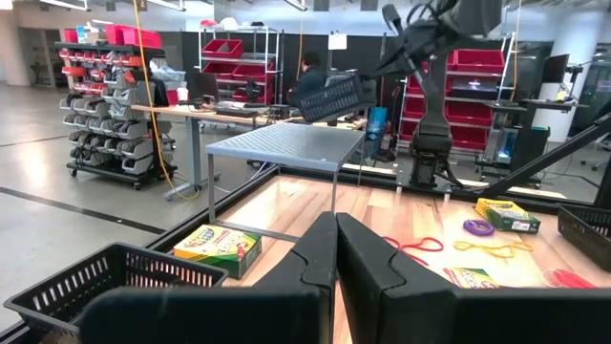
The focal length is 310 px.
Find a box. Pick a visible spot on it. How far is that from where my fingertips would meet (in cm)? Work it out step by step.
Where the fingertips would meet: at (336, 229), depth ≈ 11.0 cm
Box: at (223, 247), depth ≈ 41.1 cm
Forward = object depth - fingertip depth = 41.1 - 11.0 = 30.1 cm
Right of the fingertips ≈ -12.2 cm
Down from the fingertips ≈ 7.8 cm
Distance = √(forward² + right² + down²) = √(30.1² + (-12.2)² + 7.8²) = 33.4 cm
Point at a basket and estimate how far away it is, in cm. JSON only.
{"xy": [593, 245], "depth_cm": 48.0}
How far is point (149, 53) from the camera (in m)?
2.399
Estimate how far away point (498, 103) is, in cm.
331.7
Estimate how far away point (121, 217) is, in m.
2.215
